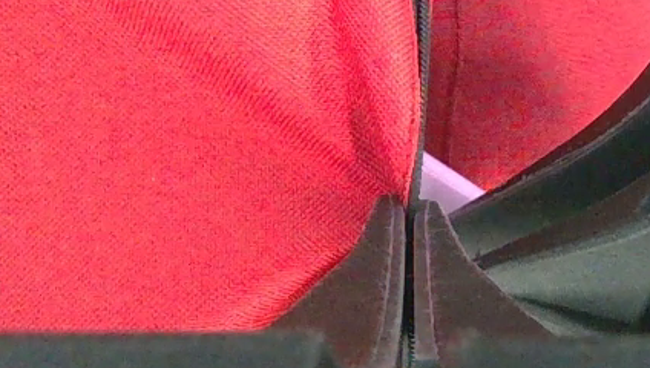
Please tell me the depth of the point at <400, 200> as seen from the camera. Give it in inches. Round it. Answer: I'd estimate 6 in.
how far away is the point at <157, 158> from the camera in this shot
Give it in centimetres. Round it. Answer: The point at <157, 158> sits about 16 cm away.
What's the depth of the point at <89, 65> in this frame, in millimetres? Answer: Estimated at 155 mm.
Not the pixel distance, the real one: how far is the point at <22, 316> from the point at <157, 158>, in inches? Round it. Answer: About 2 in, straight-line.
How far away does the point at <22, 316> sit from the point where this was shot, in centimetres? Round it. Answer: Around 17 cm.
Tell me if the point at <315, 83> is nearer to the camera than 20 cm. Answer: yes
